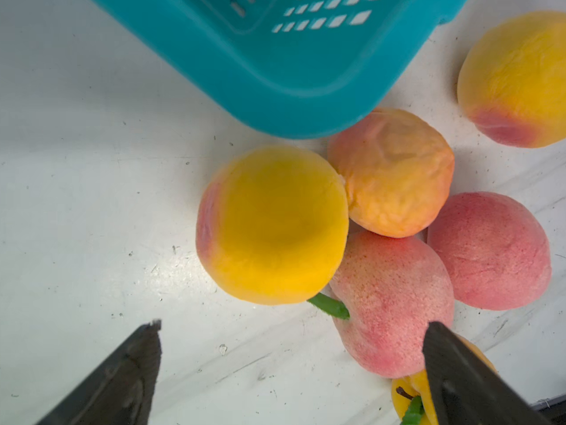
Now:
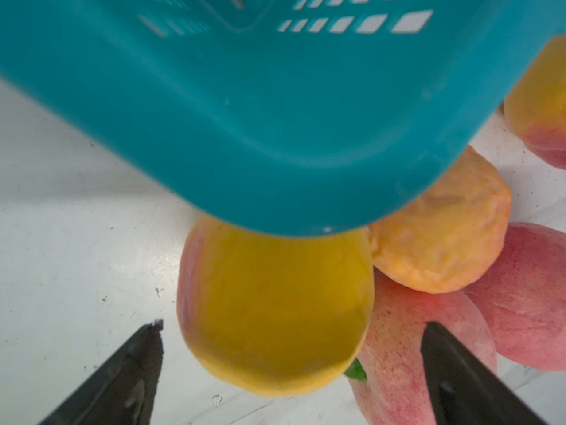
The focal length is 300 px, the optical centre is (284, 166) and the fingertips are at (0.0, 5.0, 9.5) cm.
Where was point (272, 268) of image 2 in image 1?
[272, 195]
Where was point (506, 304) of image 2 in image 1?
[463, 254]
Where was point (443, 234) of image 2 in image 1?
[400, 181]
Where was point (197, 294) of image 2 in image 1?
[216, 220]
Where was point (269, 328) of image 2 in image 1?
[270, 239]
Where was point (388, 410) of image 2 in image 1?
[365, 332]
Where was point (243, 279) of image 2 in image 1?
[250, 205]
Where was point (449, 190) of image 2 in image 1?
[404, 148]
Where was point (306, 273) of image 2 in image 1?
[297, 199]
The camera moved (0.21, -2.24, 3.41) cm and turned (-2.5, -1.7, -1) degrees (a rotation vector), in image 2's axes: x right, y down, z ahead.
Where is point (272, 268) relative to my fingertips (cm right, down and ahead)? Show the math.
In image 1: (272, 195)
Lens distortion: small
With the camera's turn undone = (272, 195) rotated by (2.5, 1.7, 1) degrees = (281, 182)
Parallax in y = 182 - 268 = -86 px
Pixels from centre = 182 - 166 = 16 px
Depth = (focal length × move down - pixels from centre × move ahead) / parallax = (300 × (-2.24) - 16 × 3.41) / (-86) = (-672 - 54.56) / (-86) = -726.56 / (-86) = 8.4 cm
Right of the camera ≈ -0.3 cm
Down from the camera ≈ 2.7 cm
From the fingertips = (right, down, depth) - fingertips = (-0.3, 2.7, 8.4) - (0.0, 5.0, 9.5) = (-0.3, -2.3, -1.1) cm
Between the fingers? no
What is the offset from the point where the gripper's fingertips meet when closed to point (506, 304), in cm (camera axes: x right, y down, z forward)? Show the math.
In image 1: (463, 254)
Lens distortion: small
With the camera's turn undone = (463, 254) rotated by (2.5, 1.7, 1) degrees = (472, 245)
Parallax in y = 245 - 304 = -59 px
Pixels from centre = 245 - 166 = 79 px
Depth = (focal length × move down - pixels from centre × move ahead) / parallax = (300 × (-2.24) - 79 × 3.41) / (-59) = (-672 - 269.39) / (-59) = -941.39 / (-59) = 16.0 cm
Right of the camera ≈ 11.9 cm
Down from the camera ≈ 6.9 cm
From the fingertips = (right, down, depth) - fingertips = (11.9, 6.9, 16.0) - (0.0, 5.0, 9.5) = (11.9, 1.9, 6.5) cm
Between the fingers? no
